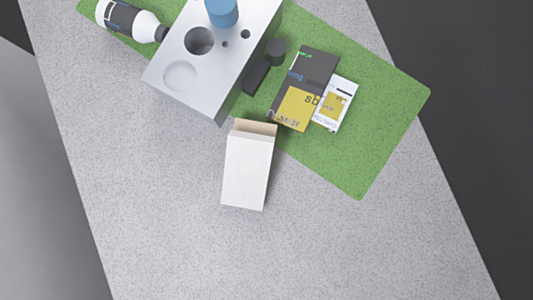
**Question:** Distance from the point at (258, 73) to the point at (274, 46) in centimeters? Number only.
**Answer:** 5.0

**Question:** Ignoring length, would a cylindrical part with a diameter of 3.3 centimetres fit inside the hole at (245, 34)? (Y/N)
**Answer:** N

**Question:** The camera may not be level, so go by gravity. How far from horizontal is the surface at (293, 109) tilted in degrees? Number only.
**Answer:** 15

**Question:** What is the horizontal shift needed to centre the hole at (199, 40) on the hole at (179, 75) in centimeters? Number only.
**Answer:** 6.1

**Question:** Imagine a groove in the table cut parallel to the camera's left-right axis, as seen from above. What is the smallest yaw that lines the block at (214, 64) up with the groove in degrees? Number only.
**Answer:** 61

